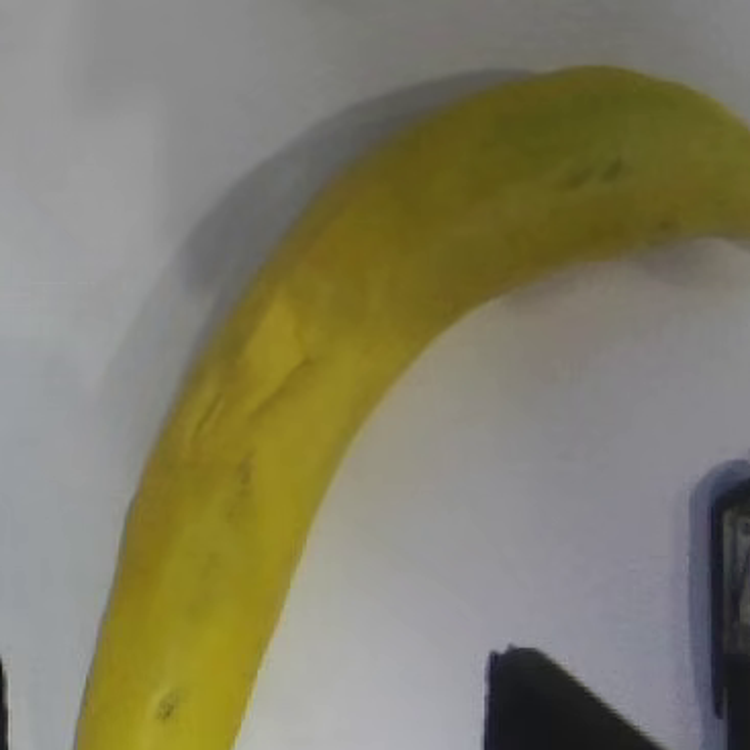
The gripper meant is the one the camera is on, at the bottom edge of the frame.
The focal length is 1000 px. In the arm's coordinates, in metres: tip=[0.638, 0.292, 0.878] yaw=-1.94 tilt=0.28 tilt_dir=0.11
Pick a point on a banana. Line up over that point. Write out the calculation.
Banana: at (577, 164)
Where the gripper would land: (287, 582)
Gap right in the picture ~ 0.048 m
Gap up in the picture ~ 0.075 m
Picture right, in the arm's axes = (cos(yaw), sin(yaw)) = (cos(-1.94), sin(-1.94)) = (-0.361, -0.933)
Picture up, in the arm's axes = (-sin(yaw), cos(yaw)) = (0.933, -0.361)
Move = gap right * picture right + gap up * picture up = 0.048 * (-0.361, -0.933) + 0.075 * (0.933, -0.361) = (0.053, -0.072) m
New position = tip + move = (0.638, 0.292) + (0.053, -0.072) = (0.691, 0.220) m
Distance to move = sqrt(0.053**2 + (-0.072)**2) = 0.089 m
Lined up already (within 0.02 m)? 0.089 >= 0.02, so no
